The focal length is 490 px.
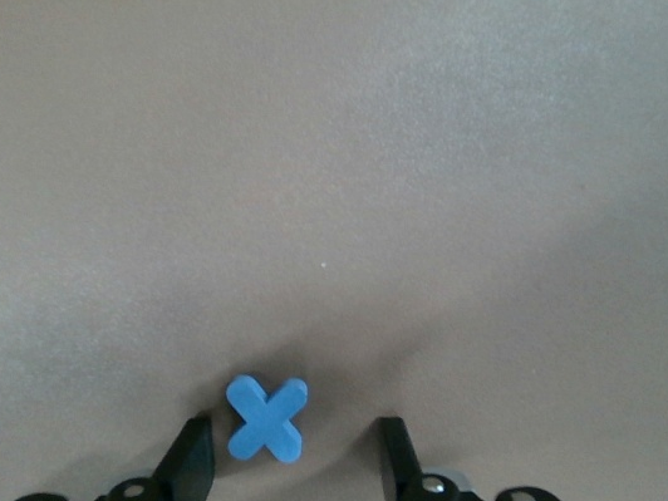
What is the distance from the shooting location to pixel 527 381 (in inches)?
6.00

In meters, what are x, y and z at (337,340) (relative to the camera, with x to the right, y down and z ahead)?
(0.001, 0.028, 0.152)

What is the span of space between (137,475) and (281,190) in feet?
0.337

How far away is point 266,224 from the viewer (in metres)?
0.150

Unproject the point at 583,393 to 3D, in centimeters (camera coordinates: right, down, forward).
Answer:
(7.9, 4.5, 15.3)

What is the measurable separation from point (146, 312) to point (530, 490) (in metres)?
0.117

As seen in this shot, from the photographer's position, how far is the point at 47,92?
0.148m

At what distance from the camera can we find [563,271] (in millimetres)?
151

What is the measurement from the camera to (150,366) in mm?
152

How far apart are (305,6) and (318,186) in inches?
2.14

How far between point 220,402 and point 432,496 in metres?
0.074

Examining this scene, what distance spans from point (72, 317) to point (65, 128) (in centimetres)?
5.9

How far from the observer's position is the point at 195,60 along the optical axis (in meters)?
0.148

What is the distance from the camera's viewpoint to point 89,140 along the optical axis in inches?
5.86

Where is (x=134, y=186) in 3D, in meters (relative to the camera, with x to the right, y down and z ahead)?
(-0.062, -0.020, 0.149)

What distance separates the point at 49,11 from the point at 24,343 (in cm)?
10.3

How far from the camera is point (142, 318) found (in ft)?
0.496

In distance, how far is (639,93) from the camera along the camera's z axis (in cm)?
14.9
